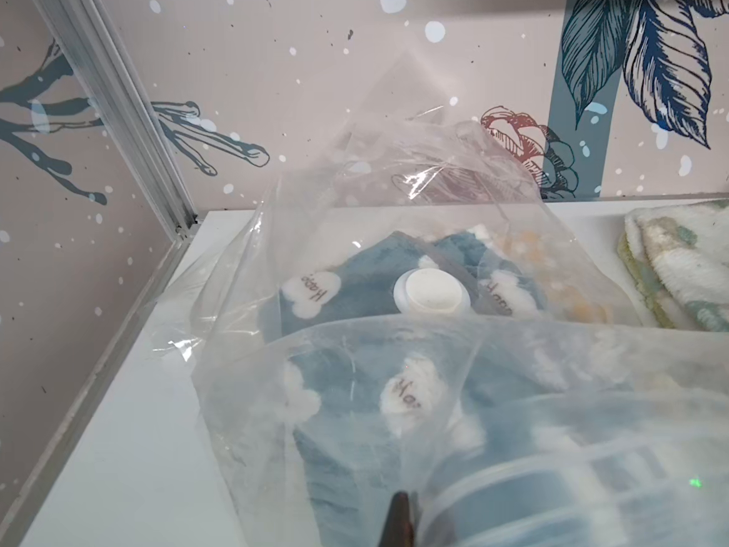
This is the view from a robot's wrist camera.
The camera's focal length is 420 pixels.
The remaining forward travel before the fingers are even with the cloth seen at <382, 265> is 29.1 cm.
Compared with the jaws, the cloth seen at <382, 265> is off to the left.
